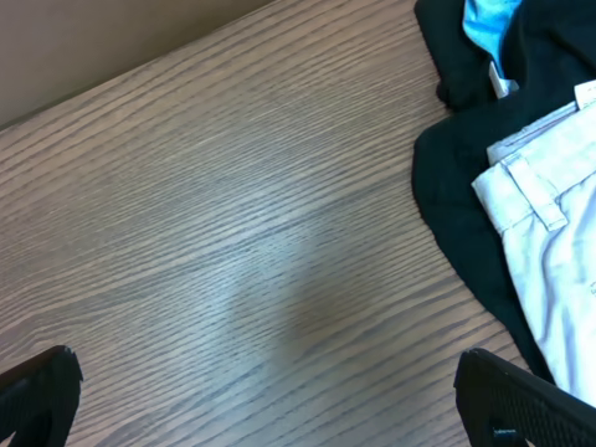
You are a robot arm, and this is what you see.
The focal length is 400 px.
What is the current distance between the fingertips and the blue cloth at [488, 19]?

30.1 cm.

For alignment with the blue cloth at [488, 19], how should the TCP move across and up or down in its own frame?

Right: 15.4 cm, then up: 8.4 cm.

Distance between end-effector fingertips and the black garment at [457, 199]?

24.2 cm.

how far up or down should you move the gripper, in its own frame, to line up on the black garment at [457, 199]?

Down: 3.3 cm.

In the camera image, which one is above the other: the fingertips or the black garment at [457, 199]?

The black garment at [457, 199].

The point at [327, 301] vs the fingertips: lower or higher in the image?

Higher.

